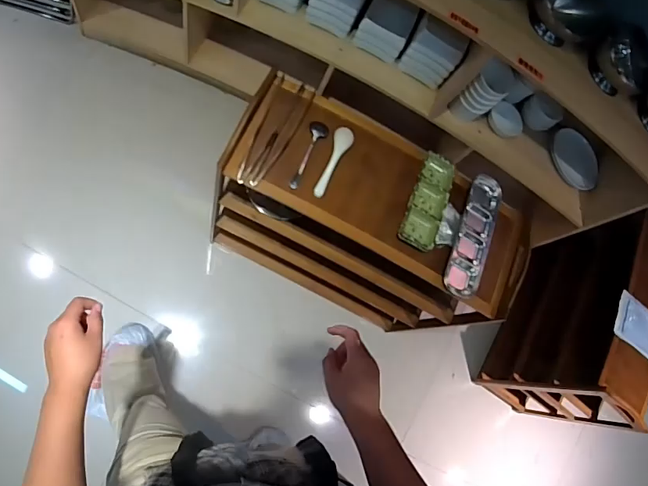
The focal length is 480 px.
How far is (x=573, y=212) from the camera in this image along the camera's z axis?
4.664 ft

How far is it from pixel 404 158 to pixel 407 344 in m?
0.86

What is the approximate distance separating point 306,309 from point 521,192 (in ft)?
2.92

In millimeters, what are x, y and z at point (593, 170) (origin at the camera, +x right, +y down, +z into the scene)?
(898, -248, 1385)

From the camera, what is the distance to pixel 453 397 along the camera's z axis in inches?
64.06

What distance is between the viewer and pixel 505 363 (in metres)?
1.65

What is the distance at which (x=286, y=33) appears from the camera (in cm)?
126.2

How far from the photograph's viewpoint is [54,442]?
406 mm

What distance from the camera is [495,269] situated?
3.278 ft

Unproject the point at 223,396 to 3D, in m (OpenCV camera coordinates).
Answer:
(-0.326, 0.515, 1.518)

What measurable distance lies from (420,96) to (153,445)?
1115 millimetres

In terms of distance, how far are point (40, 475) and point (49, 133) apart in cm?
146.5

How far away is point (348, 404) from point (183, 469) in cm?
21.1

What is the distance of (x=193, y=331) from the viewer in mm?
1697

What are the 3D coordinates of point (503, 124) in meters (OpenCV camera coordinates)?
(0.538, -0.350, 1.319)

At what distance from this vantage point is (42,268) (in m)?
1.51

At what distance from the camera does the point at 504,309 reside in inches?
39.40

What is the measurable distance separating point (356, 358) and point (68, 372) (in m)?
0.34
